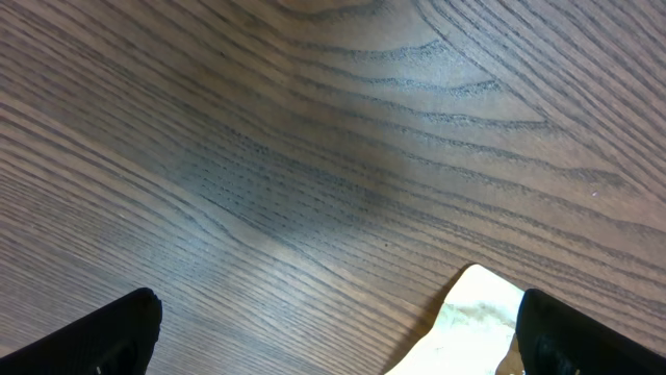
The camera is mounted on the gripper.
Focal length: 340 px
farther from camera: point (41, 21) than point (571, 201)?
No
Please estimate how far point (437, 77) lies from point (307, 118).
6.2 cm
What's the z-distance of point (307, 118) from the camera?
15.9 cm
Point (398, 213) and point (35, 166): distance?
18.6 cm
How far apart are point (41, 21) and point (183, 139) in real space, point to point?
7.4 cm
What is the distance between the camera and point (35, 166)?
16.8 cm
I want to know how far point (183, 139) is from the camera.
16.3 cm
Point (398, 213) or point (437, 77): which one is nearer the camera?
Point (437, 77)
